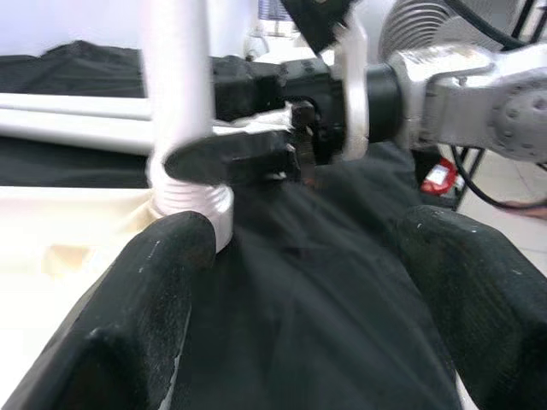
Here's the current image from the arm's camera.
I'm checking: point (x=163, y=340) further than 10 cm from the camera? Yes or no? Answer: No
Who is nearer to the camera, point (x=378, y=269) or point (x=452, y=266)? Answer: Point (x=452, y=266)
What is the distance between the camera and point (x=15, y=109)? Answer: 32.4 cm
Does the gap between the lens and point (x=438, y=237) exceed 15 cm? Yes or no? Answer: No
